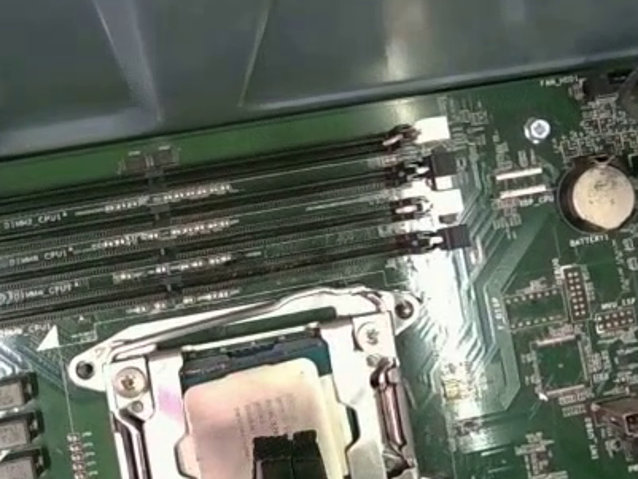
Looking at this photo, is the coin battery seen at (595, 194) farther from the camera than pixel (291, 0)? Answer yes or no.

Yes.

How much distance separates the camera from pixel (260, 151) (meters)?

Approximately 0.184 m.

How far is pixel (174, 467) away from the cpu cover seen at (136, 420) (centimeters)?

Approximately 1.6 cm.

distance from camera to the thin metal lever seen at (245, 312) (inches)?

Approximately 7.1 in.

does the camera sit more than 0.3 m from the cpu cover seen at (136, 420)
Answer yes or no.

No.

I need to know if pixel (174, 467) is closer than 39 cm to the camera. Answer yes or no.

Yes.

